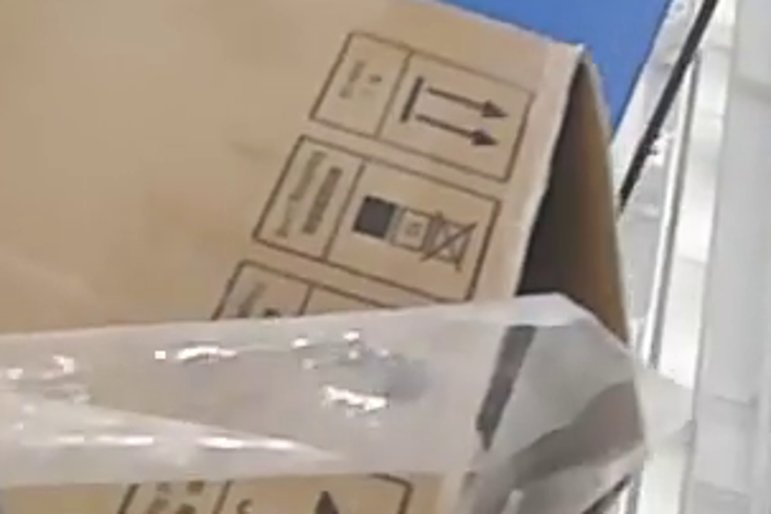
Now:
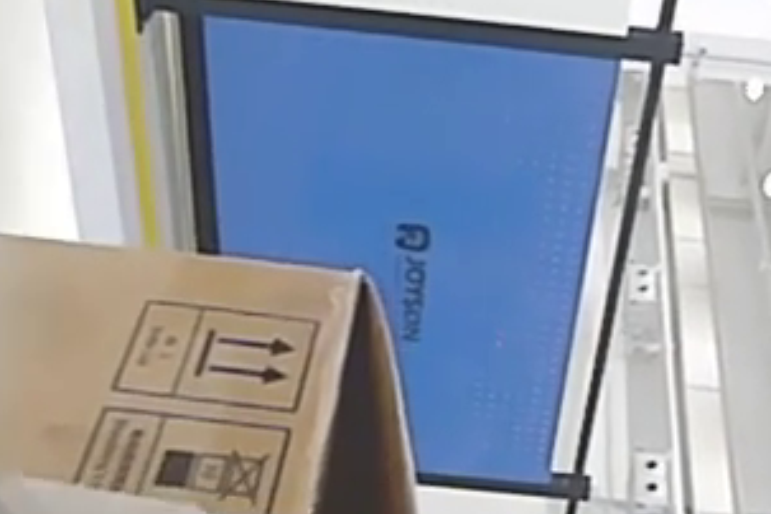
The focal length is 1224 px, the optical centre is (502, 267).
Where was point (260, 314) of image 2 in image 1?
[472, 70]
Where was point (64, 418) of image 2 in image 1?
[256, 138]
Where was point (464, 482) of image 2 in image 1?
hidden
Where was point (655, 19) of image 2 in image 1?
out of view
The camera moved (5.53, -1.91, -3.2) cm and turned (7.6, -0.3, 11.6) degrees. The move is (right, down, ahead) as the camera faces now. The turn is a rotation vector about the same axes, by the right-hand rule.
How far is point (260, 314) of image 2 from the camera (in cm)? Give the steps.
Same point in image 1: (472, 70)
Lens distortion: small
Without the rotation = (472, 70) rotated by (-7.6, 0.3, -11.6) degrees = (456, 242)
Disparity in x = 456 - 260 = 196 px
Pixels from centre = 456 - 502 = -46 px
Depth = (focal length * move right - pixels from centre * move ahead) / disparity = (1224 * 5.53 - (-46) * (-3.2)) / 196 = (6768.72 - 147.2) / 196 = 6621.52 / 196 = 33.8 cm
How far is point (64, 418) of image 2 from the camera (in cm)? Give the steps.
Same point in image 1: (256, 138)
Lens distortion: small
Without the rotation = (256, 138) rotated by (-7.6, 0.3, -11.6) degrees = (259, 351)
Disparity in x = 259 - 64 = 195 px
Pixels from centre = 259 - 502 = -243 px
Depth = (focal length * move right - pixels from centre * move ahead) / disparity = (1224 * 5.53 - (-243) * (-3.2)) / 195 = (6768.72 - 777.6) / 195 = 5991.12 / 195 = 30.7 cm
